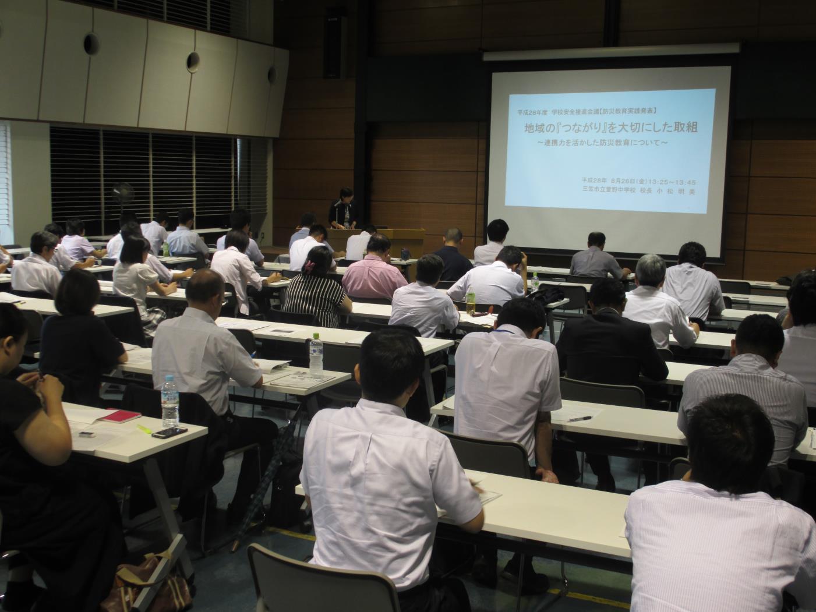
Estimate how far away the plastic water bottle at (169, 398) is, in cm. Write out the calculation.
Edge pixels: (170, 374), (170, 427)
Actual size across the view ~ 21.6 cm
Size in the image = 427 - 374 = 53 px
Focal length ~ 800 px
Distance = focal length * actual size / size in the image = 800 * 21.6 / 53 = 326.0 cm
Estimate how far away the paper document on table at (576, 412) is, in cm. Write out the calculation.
Edge pixels: (551, 412), (602, 410)
Actual size across the view ~ 23.3 cm
Size in the image = sqrt((602 - 551)**2 + (412 - 410)**2) = 51 px
Distance = focal length * actual size / size in the image = 800 * 23.3 / 51 = 365.5 cm
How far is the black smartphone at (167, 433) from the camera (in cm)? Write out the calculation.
Edge pixels: (153, 437), (183, 427)
Actual size across the view ~ 12.7 cm
Size in the image = sqrt((183 - 153)**2 + (437 - 427)**2) = 32 px
Distance = focal length * actual size / size in the image = 800 * 12.7 / 32 = 317.5 cm
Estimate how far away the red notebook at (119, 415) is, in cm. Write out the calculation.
Edge pixels: (102, 417), (139, 417)
Actual size across the view ~ 15.8 cm
Size in the image = 139 - 102 = 37 px
Distance = focal length * actual size / size in the image = 800 * 15.8 / 37 = 341.6 cm
